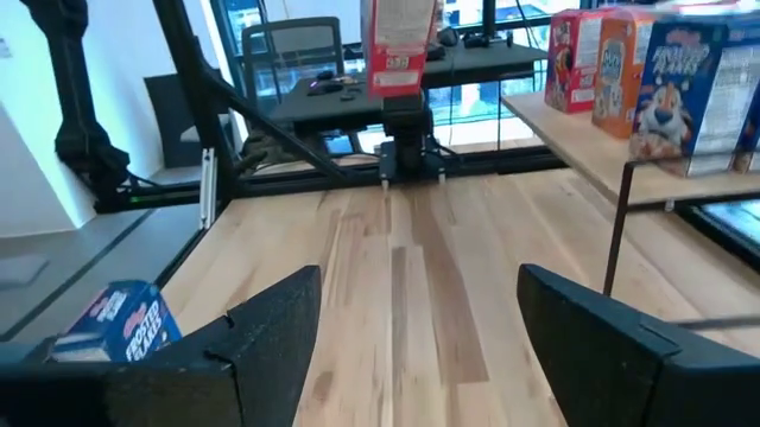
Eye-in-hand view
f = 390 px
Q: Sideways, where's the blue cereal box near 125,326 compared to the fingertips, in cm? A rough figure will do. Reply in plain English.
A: The left-right offset of the blue cereal box near 125,326 with respect to the end effector is 21 centimeters left.
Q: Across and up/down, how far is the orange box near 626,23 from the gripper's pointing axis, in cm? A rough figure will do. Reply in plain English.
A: To center the orange box near 626,23 on the tool axis, the gripper moves 23 centimeters right and 10 centimeters up.
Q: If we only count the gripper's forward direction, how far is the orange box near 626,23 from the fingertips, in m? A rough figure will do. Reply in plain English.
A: Along the tool axis, the orange box near 626,23 sits beyond the tool tip by 0.33 meters.
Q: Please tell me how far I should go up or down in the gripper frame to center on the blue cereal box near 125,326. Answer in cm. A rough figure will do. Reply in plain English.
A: The gripper's vertical error to the blue cereal box near 125,326, expressed in its own frame, is 13 centimeters down.
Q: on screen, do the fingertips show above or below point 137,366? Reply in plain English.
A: The fingertips appear above point 137,366 in the picture.
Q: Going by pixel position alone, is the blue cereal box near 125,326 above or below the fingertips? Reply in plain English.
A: The blue cereal box near 125,326 appears below the fingertips in the picture.
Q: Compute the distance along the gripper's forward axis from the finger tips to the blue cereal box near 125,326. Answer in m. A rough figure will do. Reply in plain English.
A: The forward distance from the fingertips along the tool axis to the blue cereal box near 125,326 is 0.15 meters.
